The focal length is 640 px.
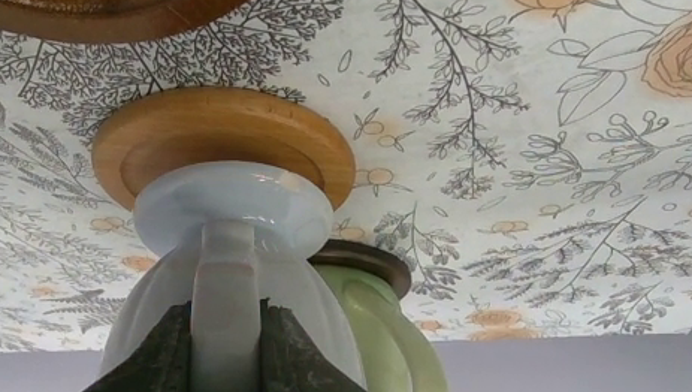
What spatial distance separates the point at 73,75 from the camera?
17.8cm

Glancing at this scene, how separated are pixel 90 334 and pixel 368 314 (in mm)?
247

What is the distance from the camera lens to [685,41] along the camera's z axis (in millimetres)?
177

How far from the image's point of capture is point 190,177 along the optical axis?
0.190 metres

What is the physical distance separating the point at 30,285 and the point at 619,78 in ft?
0.969

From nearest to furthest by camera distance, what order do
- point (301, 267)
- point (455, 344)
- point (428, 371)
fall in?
point (301, 267) → point (428, 371) → point (455, 344)

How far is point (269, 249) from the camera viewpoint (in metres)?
0.175

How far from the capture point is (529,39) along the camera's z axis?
0.174 m

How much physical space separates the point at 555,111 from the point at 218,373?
5.27 inches

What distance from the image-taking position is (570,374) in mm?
444

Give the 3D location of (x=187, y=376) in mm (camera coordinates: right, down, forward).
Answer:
(-25, 28, 98)

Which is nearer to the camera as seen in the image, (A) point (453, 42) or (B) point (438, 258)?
(A) point (453, 42)

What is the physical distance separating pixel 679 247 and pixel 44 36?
0.259 meters

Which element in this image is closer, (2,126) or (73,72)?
(73,72)

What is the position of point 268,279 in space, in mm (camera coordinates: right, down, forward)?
(-20, 21, 160)

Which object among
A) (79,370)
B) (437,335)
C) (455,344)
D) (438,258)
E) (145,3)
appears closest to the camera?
(145,3)

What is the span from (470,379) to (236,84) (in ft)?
1.082

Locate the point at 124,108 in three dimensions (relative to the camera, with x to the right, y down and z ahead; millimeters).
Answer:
(-67, -27, 190)

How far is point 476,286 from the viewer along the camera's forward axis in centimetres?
32.9

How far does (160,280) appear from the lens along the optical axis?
0.568ft

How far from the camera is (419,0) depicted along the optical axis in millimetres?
161

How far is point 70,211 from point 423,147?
145 mm

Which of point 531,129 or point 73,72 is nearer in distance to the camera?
point 73,72
